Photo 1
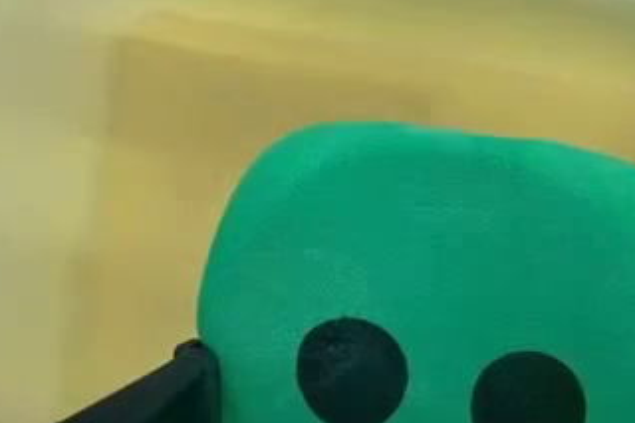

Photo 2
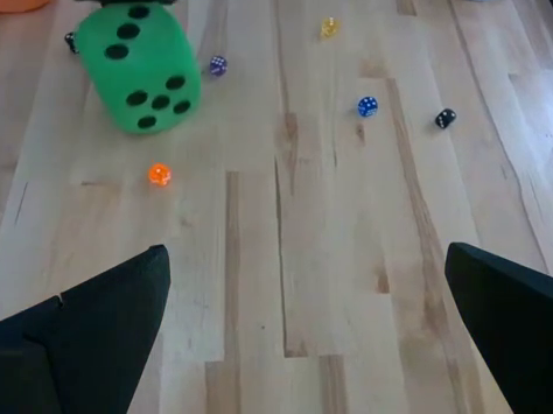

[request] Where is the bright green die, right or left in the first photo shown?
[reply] right
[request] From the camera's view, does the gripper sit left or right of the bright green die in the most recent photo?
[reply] right
